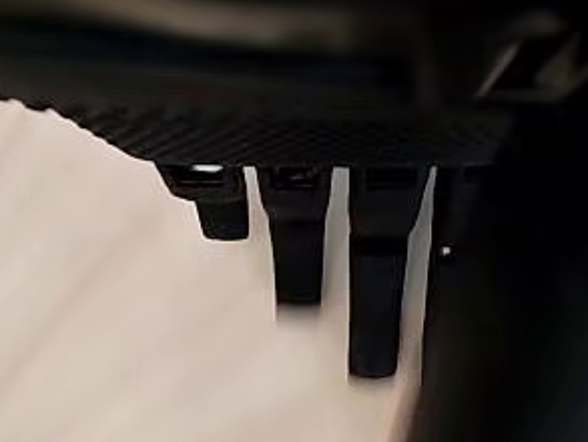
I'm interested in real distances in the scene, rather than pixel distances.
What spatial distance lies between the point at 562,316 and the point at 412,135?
2.1 centimetres

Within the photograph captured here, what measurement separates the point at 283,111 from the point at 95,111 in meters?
0.019

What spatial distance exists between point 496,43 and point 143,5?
0.99 inches

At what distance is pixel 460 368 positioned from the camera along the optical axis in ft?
0.171

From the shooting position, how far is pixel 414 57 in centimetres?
4.7

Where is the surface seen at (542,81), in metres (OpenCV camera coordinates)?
(0.019, -0.011, 0.048)

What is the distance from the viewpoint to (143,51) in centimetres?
4.9

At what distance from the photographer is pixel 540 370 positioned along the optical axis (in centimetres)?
4.6

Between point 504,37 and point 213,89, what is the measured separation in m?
0.022

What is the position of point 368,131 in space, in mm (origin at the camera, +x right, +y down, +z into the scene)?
(7, -8, 55)

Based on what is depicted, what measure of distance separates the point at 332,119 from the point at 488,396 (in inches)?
1.09

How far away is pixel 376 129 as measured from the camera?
55 millimetres

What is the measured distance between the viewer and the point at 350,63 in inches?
1.89

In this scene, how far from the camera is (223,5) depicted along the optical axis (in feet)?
0.149

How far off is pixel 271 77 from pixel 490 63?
0.054 feet

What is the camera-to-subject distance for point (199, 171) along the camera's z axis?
17.6cm

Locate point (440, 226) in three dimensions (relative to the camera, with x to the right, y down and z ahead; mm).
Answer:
(40, 1, 163)

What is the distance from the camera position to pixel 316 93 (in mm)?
51
